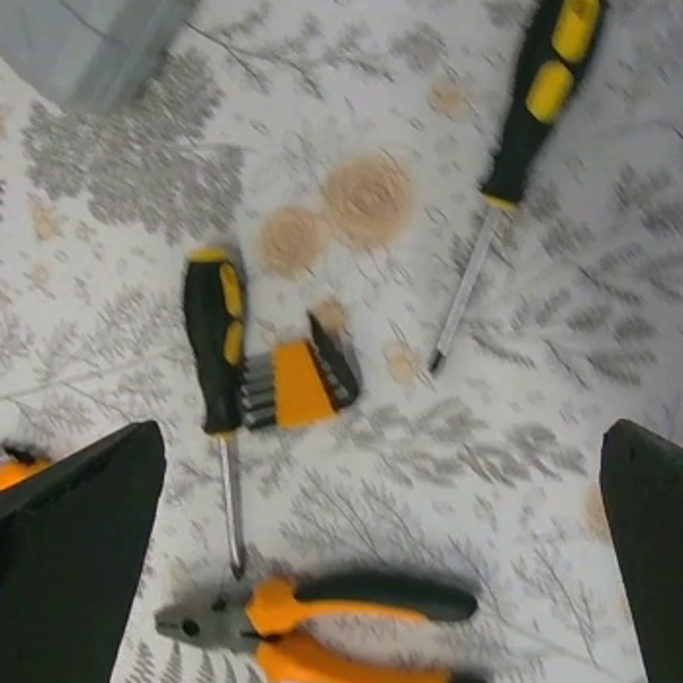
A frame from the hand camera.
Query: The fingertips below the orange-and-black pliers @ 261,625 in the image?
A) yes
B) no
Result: B)
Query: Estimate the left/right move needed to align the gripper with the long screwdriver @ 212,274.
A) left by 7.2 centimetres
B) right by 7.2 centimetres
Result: A)
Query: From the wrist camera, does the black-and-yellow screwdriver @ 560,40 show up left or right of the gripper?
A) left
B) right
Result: B)
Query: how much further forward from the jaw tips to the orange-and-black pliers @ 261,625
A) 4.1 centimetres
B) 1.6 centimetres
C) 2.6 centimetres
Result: A)
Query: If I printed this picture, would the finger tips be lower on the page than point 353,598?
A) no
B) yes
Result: A)
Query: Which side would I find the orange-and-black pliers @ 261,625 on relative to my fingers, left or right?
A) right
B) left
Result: B)
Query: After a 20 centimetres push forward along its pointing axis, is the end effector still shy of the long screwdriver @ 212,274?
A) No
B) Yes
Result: A)
